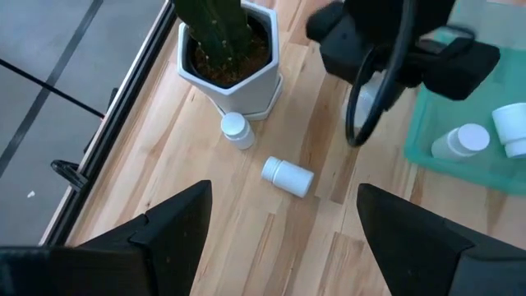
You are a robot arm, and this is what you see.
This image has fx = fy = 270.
Using the usual image convention with the origin at the top-left corner, which has a smaller row index: the bottle seen at (289, 177) or the cactus?
=> the cactus
In pixel coordinates where y counts downward from the top row, which of the cactus or the bottle seen at (289, 177) has the larger y value?
=> the bottle
If this image is rotated 90 degrees clockwise, would the cactus end up below or above the gripper?
=> above
